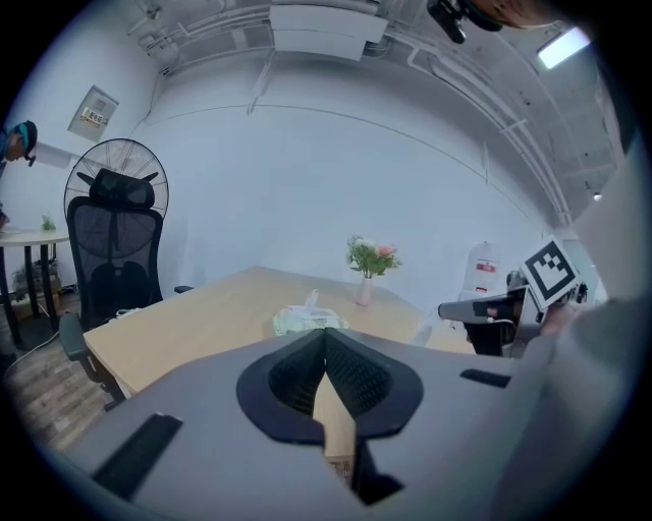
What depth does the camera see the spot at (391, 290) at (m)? 1.147
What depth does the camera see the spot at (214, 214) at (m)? 1.010
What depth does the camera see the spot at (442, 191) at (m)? 1.131
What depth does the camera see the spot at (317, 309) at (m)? 0.331
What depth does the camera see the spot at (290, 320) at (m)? 0.304
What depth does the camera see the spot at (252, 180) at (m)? 1.015
